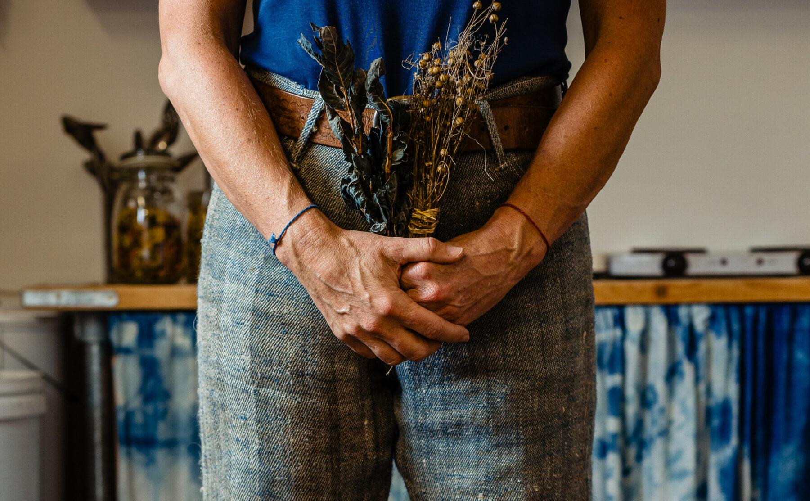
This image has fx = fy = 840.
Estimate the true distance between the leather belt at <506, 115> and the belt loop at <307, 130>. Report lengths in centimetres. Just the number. 20
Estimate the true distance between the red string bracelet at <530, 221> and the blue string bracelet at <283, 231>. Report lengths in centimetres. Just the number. 23
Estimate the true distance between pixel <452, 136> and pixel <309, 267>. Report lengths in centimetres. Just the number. 18
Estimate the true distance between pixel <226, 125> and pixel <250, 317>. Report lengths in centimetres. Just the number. 18
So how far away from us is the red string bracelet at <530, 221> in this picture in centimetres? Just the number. 80
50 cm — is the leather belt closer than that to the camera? No.
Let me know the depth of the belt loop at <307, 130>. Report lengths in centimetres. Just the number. 82
